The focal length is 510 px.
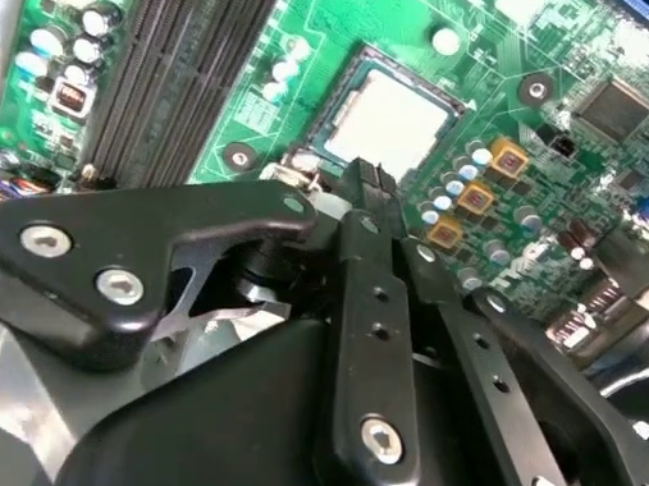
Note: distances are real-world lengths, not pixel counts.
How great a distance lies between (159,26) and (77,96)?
0.124ft

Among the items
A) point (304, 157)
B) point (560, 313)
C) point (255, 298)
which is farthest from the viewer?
point (560, 313)

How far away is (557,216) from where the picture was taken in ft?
0.644

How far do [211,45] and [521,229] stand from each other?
13.4cm

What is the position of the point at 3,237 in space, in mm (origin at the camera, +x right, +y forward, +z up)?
(-43, 68, 1)

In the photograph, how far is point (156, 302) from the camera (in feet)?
0.235

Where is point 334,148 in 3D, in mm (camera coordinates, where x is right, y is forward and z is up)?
(4, 176, 33)

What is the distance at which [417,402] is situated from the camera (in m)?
0.082

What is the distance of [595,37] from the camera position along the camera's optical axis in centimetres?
15.6

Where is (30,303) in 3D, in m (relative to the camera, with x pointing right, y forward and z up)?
(-0.037, 0.065, -0.008)

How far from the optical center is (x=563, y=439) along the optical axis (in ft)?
0.333

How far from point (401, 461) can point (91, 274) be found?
1.87 inches

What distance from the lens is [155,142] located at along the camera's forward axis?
0.580 ft

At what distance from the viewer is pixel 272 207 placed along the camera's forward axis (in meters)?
0.107

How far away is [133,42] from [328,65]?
0.201 feet

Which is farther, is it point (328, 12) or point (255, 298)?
point (328, 12)

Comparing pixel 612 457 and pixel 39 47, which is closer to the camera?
pixel 612 457

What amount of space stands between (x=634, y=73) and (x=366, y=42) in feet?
0.295

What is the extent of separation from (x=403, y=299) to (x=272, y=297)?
32mm

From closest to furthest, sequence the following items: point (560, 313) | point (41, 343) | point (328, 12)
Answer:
point (41, 343) → point (328, 12) → point (560, 313)

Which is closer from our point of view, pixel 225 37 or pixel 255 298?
pixel 255 298

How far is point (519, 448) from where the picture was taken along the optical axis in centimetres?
7.3

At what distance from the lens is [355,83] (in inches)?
6.44
